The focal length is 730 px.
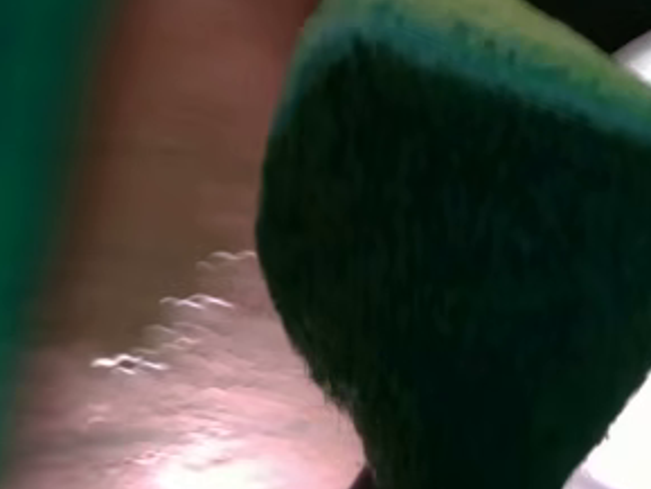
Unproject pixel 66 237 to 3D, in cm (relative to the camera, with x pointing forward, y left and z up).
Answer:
(23.0, 7.4, 0.2)

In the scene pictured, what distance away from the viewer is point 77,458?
0.788 feet

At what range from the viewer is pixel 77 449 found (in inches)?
9.44

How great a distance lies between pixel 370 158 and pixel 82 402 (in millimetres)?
196

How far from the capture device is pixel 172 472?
24.2 centimetres

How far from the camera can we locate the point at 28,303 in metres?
0.232

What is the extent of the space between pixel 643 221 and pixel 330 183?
2.8 centimetres

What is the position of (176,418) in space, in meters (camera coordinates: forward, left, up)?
(0.240, 0.045, -0.054)

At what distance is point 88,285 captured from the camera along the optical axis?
0.232 m

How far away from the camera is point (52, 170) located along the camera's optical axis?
8.92 inches

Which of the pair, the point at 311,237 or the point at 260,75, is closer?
the point at 311,237

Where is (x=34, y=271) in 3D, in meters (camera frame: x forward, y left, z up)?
(0.231, 0.083, -0.008)

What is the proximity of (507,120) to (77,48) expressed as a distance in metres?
0.187

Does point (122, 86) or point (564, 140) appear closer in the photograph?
point (564, 140)

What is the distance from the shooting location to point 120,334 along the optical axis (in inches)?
9.26

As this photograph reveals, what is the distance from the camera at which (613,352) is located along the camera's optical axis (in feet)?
0.202

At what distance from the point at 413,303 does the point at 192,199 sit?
17.4 centimetres

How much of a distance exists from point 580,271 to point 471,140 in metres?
0.015

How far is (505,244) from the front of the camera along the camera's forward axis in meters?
0.062

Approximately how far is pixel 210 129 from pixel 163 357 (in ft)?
0.233

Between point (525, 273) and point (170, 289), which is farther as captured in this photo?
point (170, 289)
